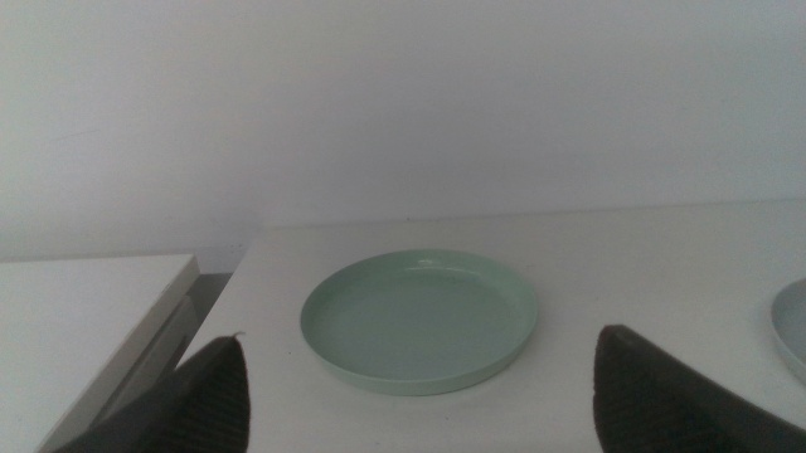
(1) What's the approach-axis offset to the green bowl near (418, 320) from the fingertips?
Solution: Close to 29.5 cm.
